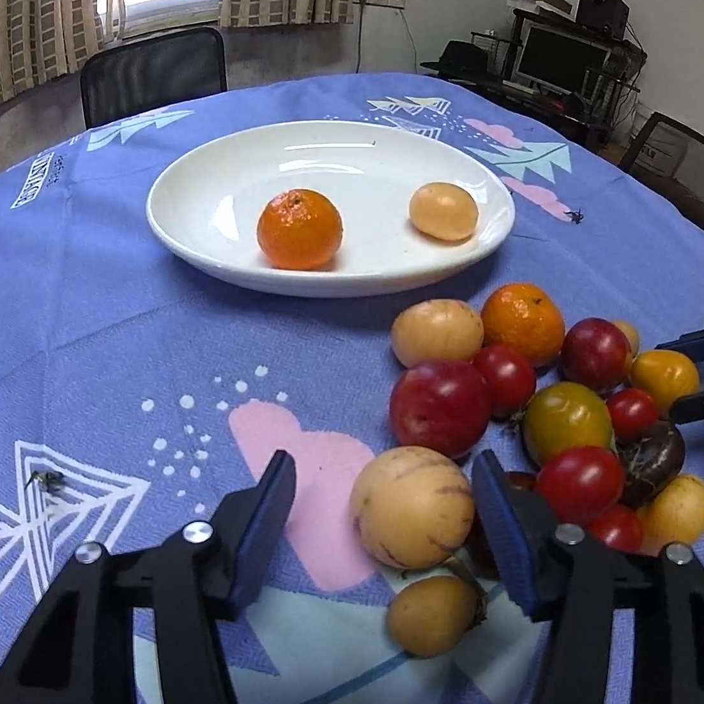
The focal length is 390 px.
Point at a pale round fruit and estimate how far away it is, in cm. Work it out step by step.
Pixel: (444, 211)
Opposite edges: (409, 201), (477, 224)
Apparent span = √((477 − 409)² + (224 − 201)²) = 72 px
Real span ≈ 4.6 cm
Depth = focal length × real span ÷ apparent span = 390 × 4.6 ÷ 72 = 24.9 cm
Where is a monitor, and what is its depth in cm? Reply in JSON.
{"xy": [562, 66], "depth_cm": 123.1}
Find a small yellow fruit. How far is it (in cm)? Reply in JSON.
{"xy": [434, 616], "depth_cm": 9.7}
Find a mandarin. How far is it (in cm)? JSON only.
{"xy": [298, 229], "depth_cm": 18.7}
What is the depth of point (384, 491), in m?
0.114
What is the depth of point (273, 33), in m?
0.985
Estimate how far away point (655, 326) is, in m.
0.233
